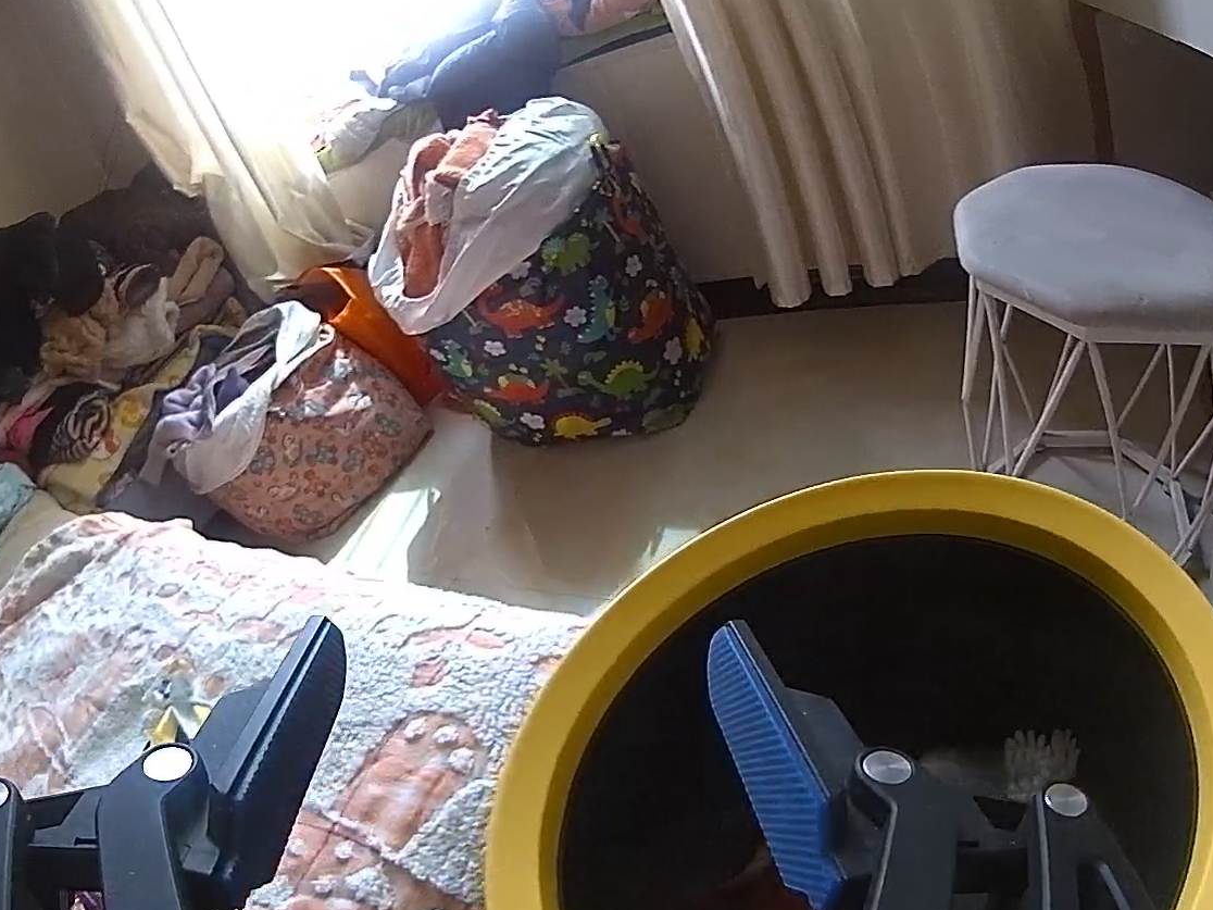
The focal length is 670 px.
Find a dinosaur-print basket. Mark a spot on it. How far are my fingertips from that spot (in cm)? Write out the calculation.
Where the fingertips would meet: pixel (533, 649), depth ~ 12.9 cm
Dinosaur-print basket: pixel (595, 337), depth ~ 108.3 cm
Forward = object depth - fingertip depth = 108.3 - 12.9 = 95.4 cm
Right of the fingertips ~ 10.9 cm
Down from the fingertips ~ -24.6 cm
Total distance = sqrt(forward**2 + right**2 + down**2) = sqrt(95.4**2 + 10.9**2 + (-24.6)**2) = 99.1 cm
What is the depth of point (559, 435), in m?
1.253
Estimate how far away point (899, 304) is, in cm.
114.4
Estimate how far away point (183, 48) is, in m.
1.259
